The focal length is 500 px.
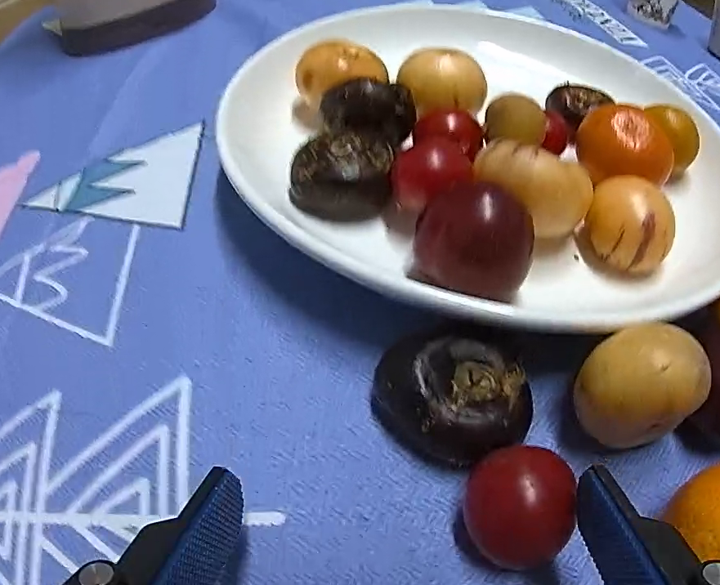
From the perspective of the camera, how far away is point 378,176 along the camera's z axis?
18.6 cm

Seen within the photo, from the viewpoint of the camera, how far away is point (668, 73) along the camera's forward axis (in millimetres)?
344

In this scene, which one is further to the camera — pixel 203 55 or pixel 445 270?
pixel 203 55

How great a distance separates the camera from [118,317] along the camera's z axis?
17.9 centimetres

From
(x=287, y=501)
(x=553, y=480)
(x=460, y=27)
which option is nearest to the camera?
(x=553, y=480)

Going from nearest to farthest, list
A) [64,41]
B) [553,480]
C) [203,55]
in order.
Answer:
[553,480] < [203,55] < [64,41]

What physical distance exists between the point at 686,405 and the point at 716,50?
510 millimetres

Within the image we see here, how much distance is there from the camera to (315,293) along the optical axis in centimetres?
18.4

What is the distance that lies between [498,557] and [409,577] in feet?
0.087

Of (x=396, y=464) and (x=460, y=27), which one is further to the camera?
(x=460, y=27)

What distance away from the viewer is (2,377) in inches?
6.34

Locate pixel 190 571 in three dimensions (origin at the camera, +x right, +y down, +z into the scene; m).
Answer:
(-0.035, 0.053, 0.084)

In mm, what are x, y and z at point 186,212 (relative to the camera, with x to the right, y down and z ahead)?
(-78, -37, 216)

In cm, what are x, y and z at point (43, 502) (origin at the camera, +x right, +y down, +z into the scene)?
(-10.6, 6.5, 13.1)

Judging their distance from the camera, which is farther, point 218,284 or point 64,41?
point 64,41

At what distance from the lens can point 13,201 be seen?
233 millimetres

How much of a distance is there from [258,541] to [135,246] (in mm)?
137

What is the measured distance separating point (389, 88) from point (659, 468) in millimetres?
176

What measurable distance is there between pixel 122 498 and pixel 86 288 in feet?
0.309

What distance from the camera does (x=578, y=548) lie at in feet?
0.400

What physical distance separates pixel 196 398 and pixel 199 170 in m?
0.126

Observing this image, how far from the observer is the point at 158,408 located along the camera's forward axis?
0.505 feet

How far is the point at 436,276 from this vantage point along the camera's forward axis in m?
0.154
